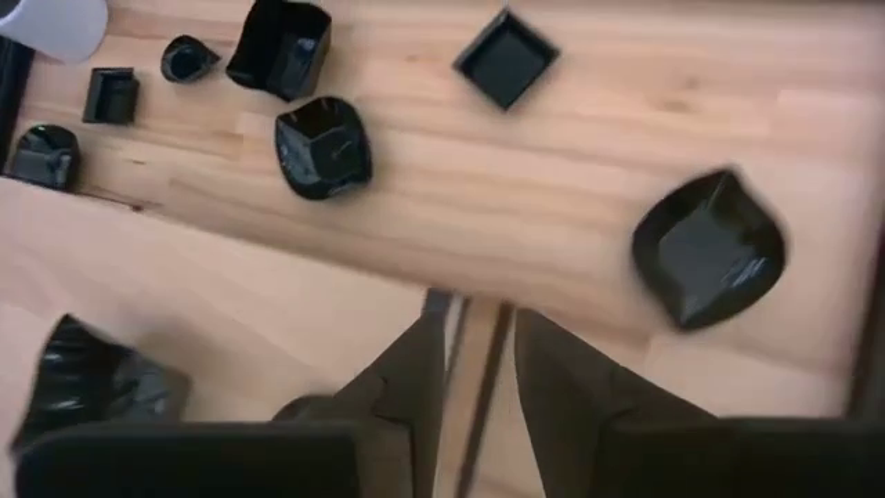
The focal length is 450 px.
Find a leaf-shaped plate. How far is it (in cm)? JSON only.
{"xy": [708, 249], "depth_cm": 29.3}
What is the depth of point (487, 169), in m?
0.360
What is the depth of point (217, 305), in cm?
24.2
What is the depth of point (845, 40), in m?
0.296
